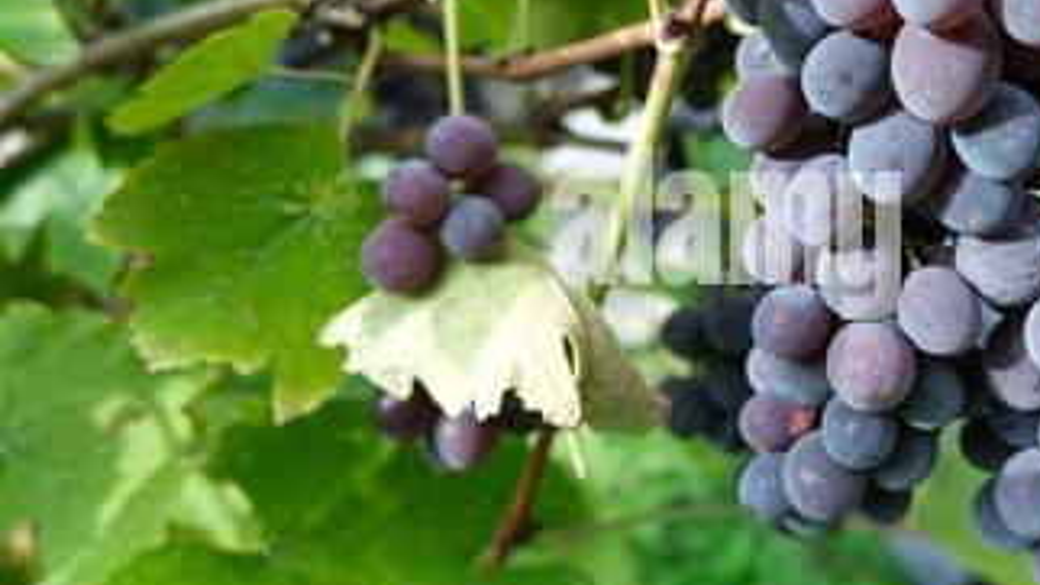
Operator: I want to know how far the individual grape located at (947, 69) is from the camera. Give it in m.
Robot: 0.358
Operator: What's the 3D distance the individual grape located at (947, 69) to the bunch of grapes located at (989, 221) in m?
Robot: 0.032
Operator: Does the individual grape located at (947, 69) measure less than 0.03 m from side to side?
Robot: Yes
